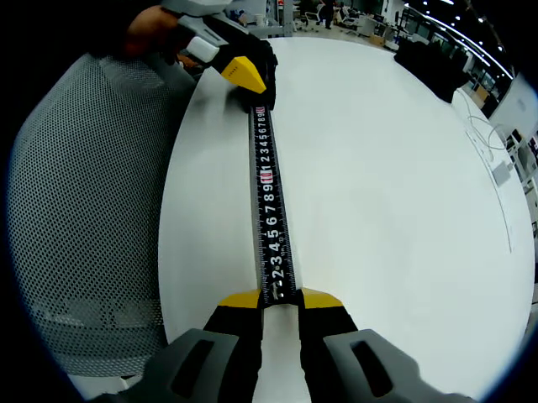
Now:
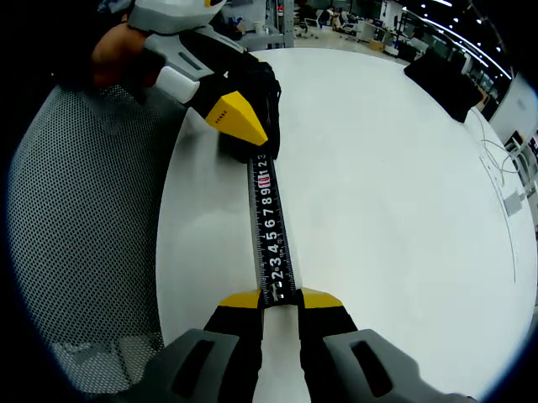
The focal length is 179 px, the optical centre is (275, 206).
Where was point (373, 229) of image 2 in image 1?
[355, 162]
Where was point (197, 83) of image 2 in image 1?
[217, 48]
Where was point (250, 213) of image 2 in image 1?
[250, 148]
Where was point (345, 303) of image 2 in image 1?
[333, 219]
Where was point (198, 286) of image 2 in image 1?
[201, 206]
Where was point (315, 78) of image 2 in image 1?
[309, 60]
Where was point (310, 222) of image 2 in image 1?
[300, 154]
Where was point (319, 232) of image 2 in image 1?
[307, 161]
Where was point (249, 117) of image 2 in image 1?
[253, 72]
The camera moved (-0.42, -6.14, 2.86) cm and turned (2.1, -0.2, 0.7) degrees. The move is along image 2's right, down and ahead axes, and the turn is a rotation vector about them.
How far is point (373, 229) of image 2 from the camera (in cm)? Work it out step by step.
Same point in image 1: (355, 162)
Lens distortion: too large to triangulate
Estimated depth ≈ 14.3 cm
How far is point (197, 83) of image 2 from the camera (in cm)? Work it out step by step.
Same point in image 1: (217, 48)
Lens distortion: too large to triangulate
Estimated depth ≈ 9.7 cm
